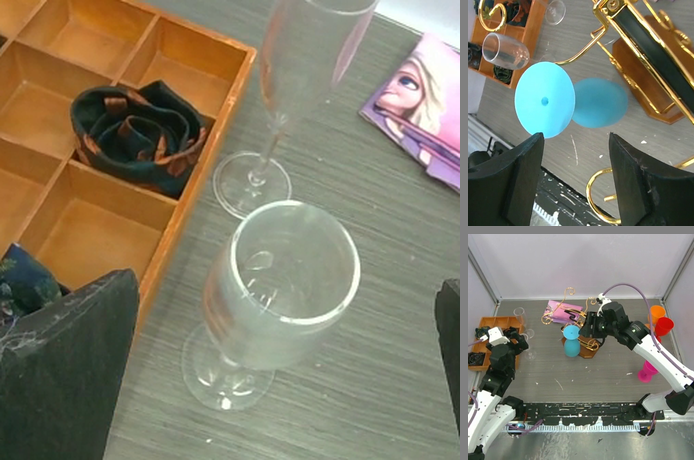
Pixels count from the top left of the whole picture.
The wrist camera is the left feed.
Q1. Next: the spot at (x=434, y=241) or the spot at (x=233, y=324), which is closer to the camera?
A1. spot at (x=233, y=324)

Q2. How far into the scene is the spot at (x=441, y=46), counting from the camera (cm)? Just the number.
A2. 54

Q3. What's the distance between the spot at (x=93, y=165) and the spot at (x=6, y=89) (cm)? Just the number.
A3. 13

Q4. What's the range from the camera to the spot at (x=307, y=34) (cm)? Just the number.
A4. 28

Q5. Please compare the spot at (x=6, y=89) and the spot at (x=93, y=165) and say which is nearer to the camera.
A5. spot at (x=93, y=165)

